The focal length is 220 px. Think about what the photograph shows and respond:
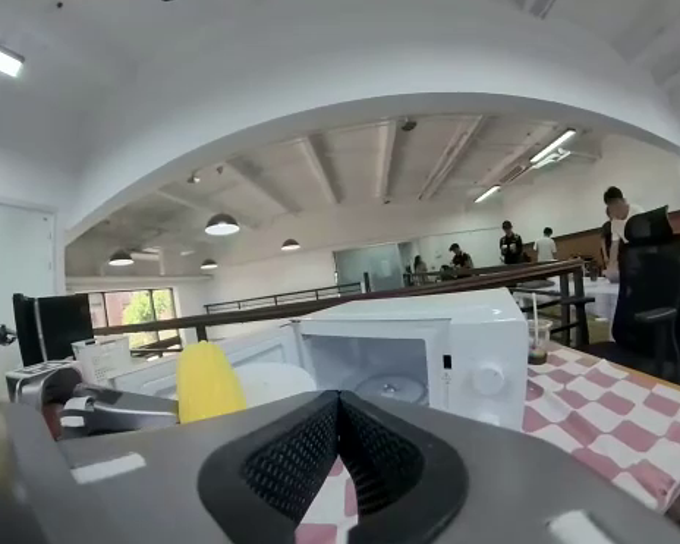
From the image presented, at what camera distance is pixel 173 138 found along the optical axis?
1.300m

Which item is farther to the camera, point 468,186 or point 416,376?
point 468,186

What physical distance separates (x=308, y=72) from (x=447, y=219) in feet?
16.256

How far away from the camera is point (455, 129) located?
322.8 centimetres

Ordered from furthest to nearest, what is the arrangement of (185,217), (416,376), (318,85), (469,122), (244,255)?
(244,255)
(185,217)
(469,122)
(318,85)
(416,376)

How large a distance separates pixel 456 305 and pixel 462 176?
5.784 metres

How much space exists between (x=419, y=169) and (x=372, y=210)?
1496 mm

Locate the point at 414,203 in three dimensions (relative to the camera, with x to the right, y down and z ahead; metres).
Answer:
(1.876, -1.757, 5.336)

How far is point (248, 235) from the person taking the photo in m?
5.591

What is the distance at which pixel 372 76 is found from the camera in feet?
3.782

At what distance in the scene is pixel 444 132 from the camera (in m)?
3.326

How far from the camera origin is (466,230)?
5072mm

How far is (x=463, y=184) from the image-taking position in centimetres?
511.3

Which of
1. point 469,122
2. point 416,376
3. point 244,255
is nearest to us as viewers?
point 416,376

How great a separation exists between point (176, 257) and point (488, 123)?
7.141 m

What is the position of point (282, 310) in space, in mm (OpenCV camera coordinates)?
(-313, 206, 1166)

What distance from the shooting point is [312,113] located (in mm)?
1218

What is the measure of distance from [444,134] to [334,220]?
312.8 cm

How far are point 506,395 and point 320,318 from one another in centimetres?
34.6

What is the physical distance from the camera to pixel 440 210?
17.188ft

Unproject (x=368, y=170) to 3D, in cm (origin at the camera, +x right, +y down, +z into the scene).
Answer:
(63.6, -226.9, 469.1)

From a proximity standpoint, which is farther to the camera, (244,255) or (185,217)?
(244,255)

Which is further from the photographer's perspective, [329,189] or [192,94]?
[329,189]
